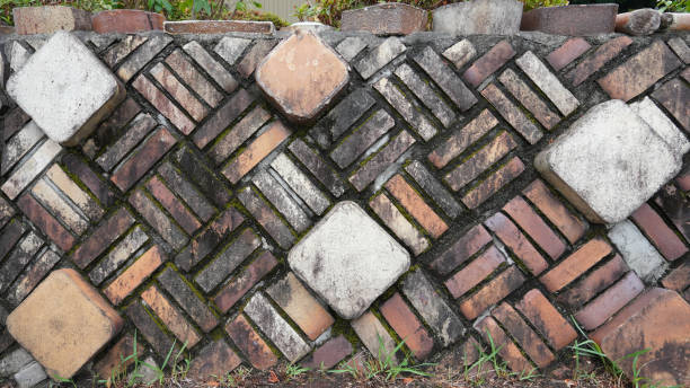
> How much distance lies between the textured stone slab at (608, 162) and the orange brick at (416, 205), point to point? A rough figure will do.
Approximately 0.5 metres
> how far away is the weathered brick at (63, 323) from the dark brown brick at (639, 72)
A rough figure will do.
Approximately 1.7 metres
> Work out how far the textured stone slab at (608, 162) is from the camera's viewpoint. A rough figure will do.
Approximately 1.3 metres
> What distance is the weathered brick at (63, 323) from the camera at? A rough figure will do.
Approximately 1.3 metres
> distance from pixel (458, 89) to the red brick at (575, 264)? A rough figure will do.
Approximately 0.6 metres
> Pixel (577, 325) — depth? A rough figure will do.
Approximately 1.3 metres
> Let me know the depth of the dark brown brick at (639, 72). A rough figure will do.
Approximately 1.3 metres
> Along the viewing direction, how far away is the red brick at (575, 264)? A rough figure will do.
Approximately 1.3 metres
